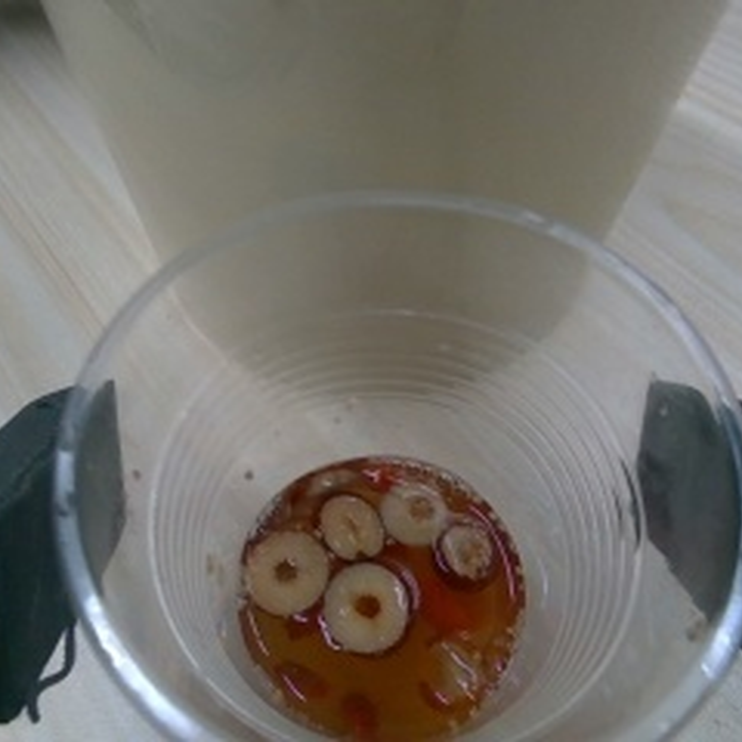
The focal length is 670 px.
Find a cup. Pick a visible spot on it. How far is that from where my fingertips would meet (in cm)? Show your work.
Where the fingertips would meet: at (370, 422), depth ≈ 11.2 cm
Cup: at (270, 100), depth ≈ 11.5 cm
Ahead = object depth − fingertip depth = 11.5 − 11.2 = 0.3 cm
Right of the fingertips ≈ -1.7 cm
Down from the fingertips ≈ -5.5 cm
Straight-line distance = √(ahead² + right² + down²) = √(0.3² + (-1.7)² + (-5.5)²) = 5.8 cm
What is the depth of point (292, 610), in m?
0.10
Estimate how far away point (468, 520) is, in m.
0.11
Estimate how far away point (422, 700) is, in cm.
9.2
